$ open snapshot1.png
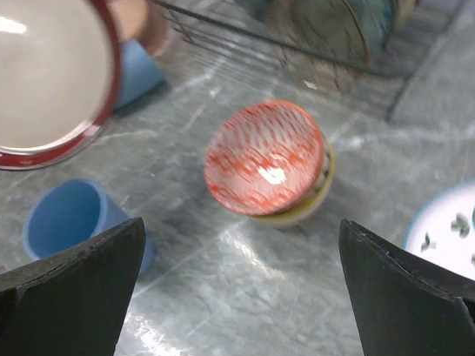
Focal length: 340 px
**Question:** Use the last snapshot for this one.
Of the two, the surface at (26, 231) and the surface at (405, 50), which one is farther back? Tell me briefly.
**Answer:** the surface at (405, 50)

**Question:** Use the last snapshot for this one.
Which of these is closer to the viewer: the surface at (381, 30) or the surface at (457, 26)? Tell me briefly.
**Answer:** It's the surface at (381, 30).

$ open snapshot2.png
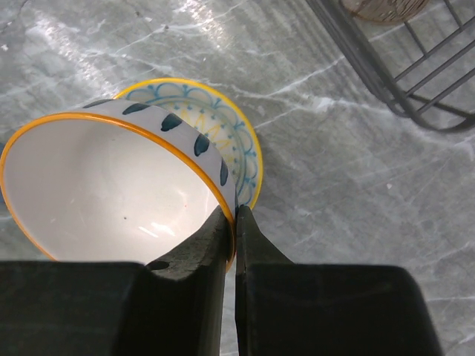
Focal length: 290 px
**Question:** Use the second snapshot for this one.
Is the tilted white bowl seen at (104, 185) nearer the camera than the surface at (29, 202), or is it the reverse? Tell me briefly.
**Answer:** Looks like the surface at (29, 202).

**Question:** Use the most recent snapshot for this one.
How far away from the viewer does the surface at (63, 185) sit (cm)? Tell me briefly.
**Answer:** Around 15.6 cm.

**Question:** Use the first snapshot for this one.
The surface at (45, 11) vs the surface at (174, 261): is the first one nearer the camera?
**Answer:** Yes

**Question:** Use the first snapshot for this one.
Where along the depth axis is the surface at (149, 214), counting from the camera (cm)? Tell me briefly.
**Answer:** It's 46.4 cm away.

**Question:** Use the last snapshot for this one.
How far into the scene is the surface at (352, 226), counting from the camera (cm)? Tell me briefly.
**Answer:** It's 28.9 cm away.

